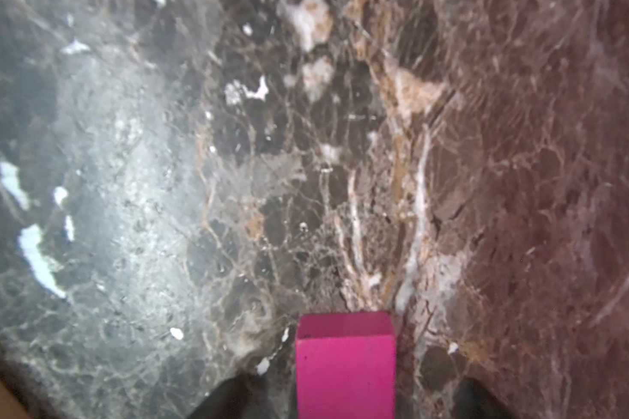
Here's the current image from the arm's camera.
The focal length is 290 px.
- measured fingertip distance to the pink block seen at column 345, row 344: 2.4cm
